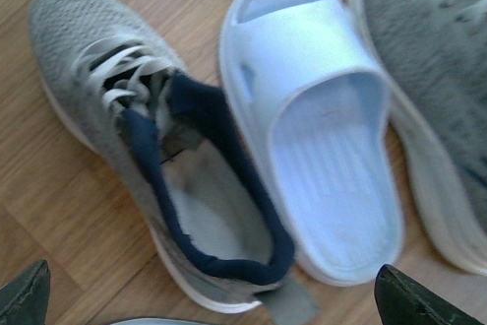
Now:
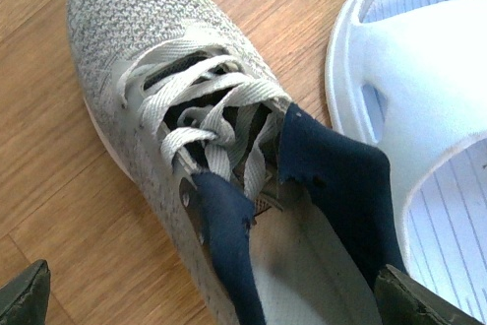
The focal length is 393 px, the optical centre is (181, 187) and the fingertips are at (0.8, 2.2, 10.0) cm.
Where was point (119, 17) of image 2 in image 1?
[68, 24]
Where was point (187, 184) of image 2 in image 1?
[119, 120]
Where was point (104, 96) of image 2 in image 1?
[62, 78]
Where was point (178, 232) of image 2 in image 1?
[117, 158]
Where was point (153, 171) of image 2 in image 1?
[98, 122]
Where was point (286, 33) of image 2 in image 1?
[191, 34]
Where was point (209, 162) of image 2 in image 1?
[132, 107]
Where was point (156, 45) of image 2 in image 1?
[96, 42]
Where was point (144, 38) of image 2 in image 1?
[87, 38]
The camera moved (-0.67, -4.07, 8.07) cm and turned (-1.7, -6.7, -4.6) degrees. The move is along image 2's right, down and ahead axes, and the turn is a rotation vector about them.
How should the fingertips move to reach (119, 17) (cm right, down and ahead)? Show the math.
Match in image 1: (68, 24)
Lens distortion: small, but the parallax is too slight for a reliable depth
Depth by eye ≈ 17.4 cm
Right of the camera = (x - centre x) · depth / focal length = (119 - 181) · 17.4 / 393 = -2.7 cm
Down from the camera = (y - centre y) · depth / focal length = (17 - 187) · 17.4 / 393 = -7.5 cm
From the fingertips = (right, down, depth) - fingertips = (-2.7, -7.5, 17.4) - (0.8, 2.2, 10.0) = (-3.5, -9.7, 7.4) cm
Between the fingers? no
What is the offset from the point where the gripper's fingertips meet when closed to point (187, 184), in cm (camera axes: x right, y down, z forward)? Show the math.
Match in image 1: (119, 120)
Lens distortion: small
With the camera's turn undone = (119, 120) rotated by (1.7, 6.7, 4.6) degrees = (171, 106)
Parallax in y = 106 - 184 = -78 px
Pixels from centre = 106 - 187 = -81 px
Depth = (focal length · move down - pixels from centre · move ahead) / parallax = (393 · (-4.07) - (-81) · 8.07) / (-78) = (-1599.51 - (-653.67)) / (-78) = -945.84 / (-78) = 12.1 cm
Right of the camera = (x - centre x) · depth / focal length = (187 - 181) · 12.1 / 393 = 0.2 cm
Down from the camera = (y - centre y) · depth / focal length = (184 - 187) · 12.1 / 393 = -0.1 cm
From the fingertips = (right, down, depth) - fingertips = (0.2, -0.1, 12.1) - (0.8, 2.2, 10.0) = (-0.6, -2.3, 2.1) cm
Between the fingers? no
